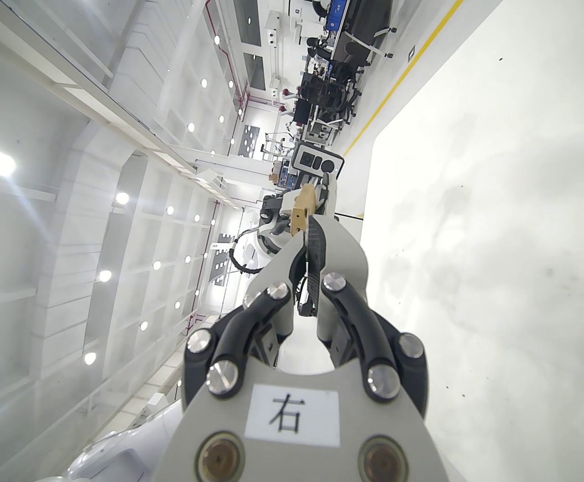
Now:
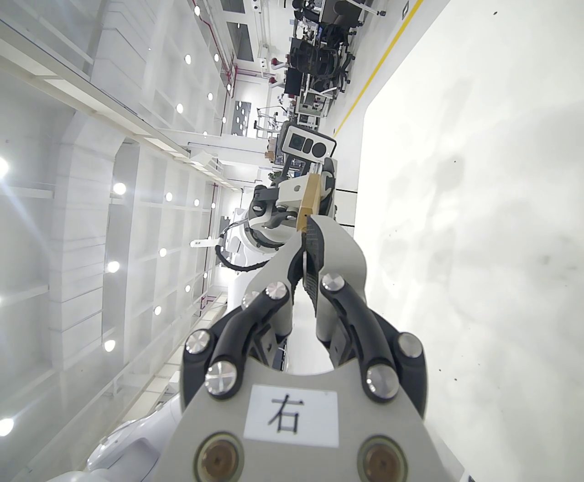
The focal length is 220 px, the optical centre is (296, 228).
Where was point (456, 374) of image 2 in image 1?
[463, 389]
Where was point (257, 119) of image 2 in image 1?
[264, 143]
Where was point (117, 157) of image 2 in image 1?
[124, 167]
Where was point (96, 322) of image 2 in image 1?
[79, 331]
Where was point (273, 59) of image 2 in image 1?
[285, 90]
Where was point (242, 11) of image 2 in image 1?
[258, 44]
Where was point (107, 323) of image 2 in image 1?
[90, 334]
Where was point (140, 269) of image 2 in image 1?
[132, 280]
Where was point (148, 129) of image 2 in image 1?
[159, 144]
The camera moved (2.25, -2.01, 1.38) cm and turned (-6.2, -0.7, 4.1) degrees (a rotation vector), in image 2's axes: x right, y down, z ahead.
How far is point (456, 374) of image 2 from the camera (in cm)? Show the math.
In image 1: (463, 389)
Lens distortion: too large to triangulate
Depth ≈ 23.9 cm
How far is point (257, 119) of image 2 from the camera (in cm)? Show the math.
In image 1: (264, 143)
Lens distortion: small
Corrected for the turn = (264, 143) rotated by (6.2, 0.7, -4.1) degrees = (258, 117)
Parallax in y = 117 − 119 = -2 px, too small to triangulate
Depth ≈ 646.5 cm
